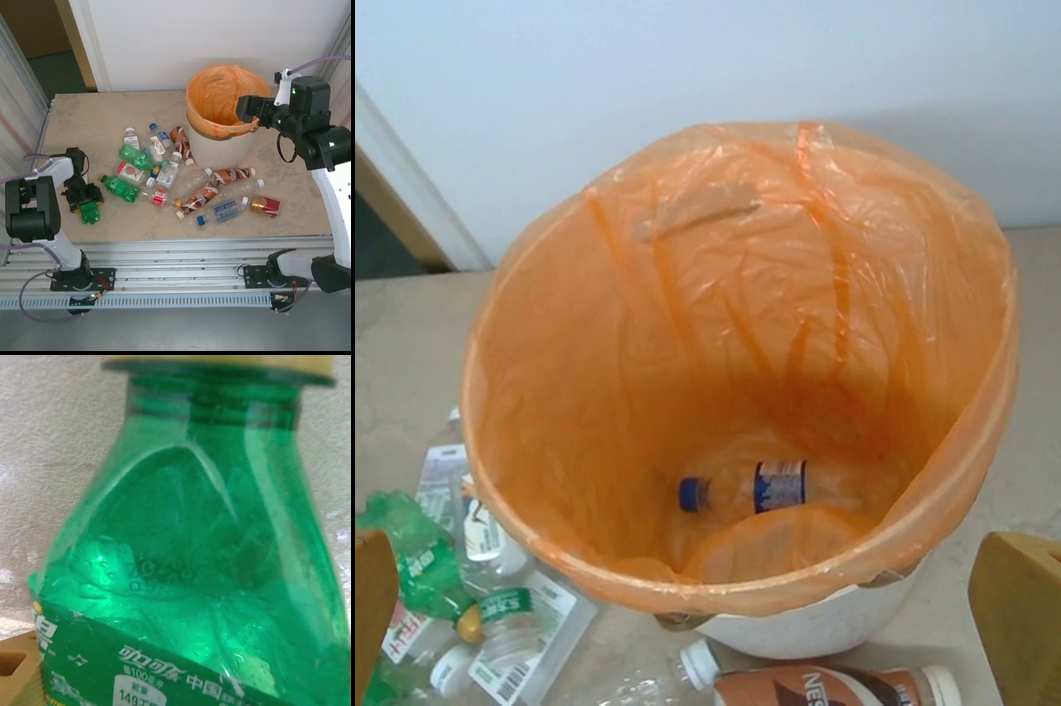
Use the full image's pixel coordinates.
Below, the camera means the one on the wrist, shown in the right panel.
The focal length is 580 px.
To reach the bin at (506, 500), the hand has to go left.
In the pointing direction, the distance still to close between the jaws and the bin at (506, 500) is 12.2 centimeters.
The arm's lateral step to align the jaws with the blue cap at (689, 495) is 0.5 centimeters right.
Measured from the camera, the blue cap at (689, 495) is 49.5 centimeters away.
